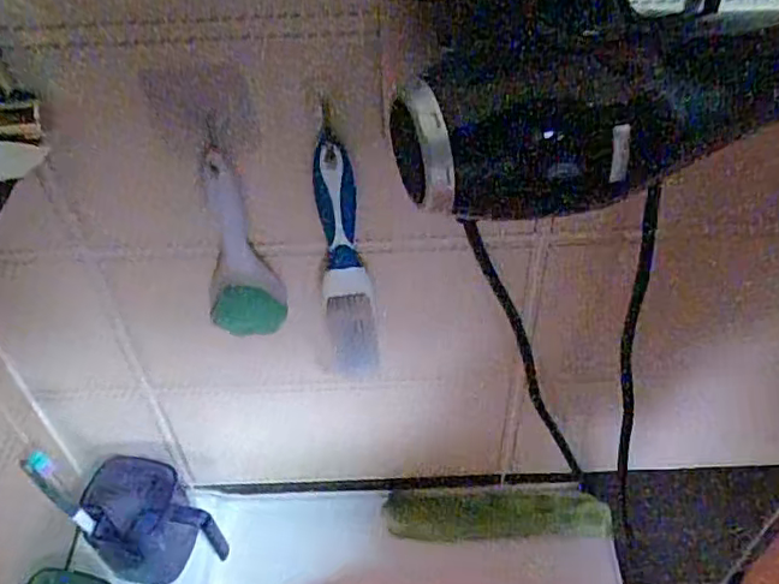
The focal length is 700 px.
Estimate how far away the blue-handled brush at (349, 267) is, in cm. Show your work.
Edge pixels: (334, 138), (355, 375)
Actual size across the line of sight ≈ 16.3 cm
Size in the image = sqrt((355 - 334)^2 + (375 - 138)^2) = 238 px
Depth = focal length * actual size / size in the image = 700 * 16.3 / 238 = 47.9 cm
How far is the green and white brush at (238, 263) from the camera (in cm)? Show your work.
Edge pixels: (221, 149), (232, 335)
Actual size across the line of sight ≈ 11.9 cm
Size in the image = sqrt((232 - 221)^2 + (335 - 149)^2) = 186 px
Depth = focal length * actual size / size in the image = 700 * 11.9 / 186 = 44.8 cm
